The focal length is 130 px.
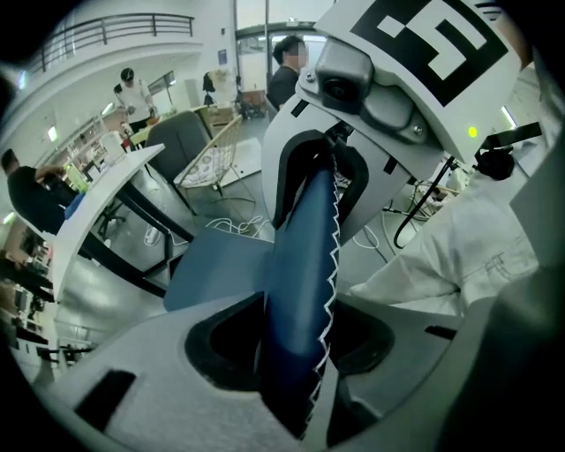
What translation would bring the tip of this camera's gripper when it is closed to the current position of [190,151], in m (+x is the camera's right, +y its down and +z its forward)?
(-0.667, -0.564, 0.610)

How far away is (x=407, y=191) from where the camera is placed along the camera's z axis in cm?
133.3

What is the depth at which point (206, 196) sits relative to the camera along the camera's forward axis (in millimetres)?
1257

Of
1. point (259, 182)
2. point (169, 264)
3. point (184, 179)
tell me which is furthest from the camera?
point (259, 182)

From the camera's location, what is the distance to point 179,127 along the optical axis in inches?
21.94

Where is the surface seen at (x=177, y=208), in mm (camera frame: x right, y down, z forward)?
(-1145, -186, 1166)

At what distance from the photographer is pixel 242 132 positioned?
7.790ft

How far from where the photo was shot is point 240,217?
1100 mm

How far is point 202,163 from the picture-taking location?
0.76m

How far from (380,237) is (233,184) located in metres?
1.52

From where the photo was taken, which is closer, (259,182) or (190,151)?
(190,151)

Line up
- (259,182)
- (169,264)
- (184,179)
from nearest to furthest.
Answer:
(184,179), (169,264), (259,182)

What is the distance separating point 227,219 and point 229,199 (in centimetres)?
23.8

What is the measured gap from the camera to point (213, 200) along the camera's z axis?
3.995 ft

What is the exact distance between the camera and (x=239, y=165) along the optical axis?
1.46 meters

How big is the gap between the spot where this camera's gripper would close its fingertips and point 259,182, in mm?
1371

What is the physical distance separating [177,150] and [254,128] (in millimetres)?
2504

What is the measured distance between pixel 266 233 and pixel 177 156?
0.83 m

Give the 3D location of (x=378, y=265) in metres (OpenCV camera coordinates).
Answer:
(0.696, 0.298, 0.894)

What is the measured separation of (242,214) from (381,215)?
4.264 ft

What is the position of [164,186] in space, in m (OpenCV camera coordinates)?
(-1.651, -0.537, 1.387)

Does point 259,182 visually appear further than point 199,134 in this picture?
Yes

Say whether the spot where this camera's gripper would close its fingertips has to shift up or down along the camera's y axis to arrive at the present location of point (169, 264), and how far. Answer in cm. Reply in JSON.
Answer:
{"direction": "down", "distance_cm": 23.2}

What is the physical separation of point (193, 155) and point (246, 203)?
0.59 m

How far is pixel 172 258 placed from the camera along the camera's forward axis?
825 mm
